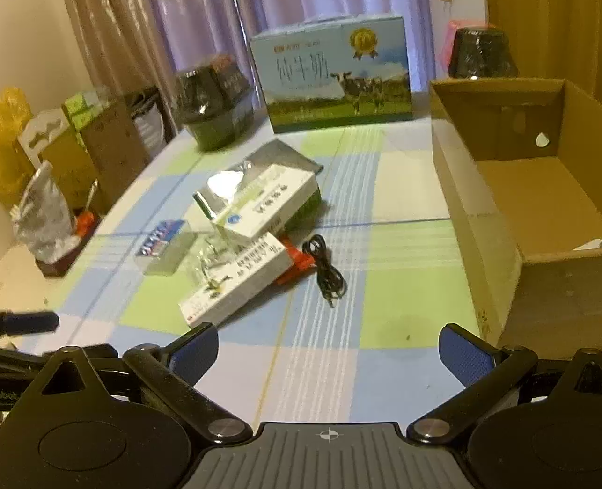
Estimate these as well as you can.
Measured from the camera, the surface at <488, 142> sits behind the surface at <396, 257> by 66 mm.
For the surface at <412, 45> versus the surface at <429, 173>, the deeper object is the surface at <412, 45>.
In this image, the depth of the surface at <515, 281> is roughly 173 mm.
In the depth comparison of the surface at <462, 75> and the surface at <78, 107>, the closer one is the surface at <462, 75>.
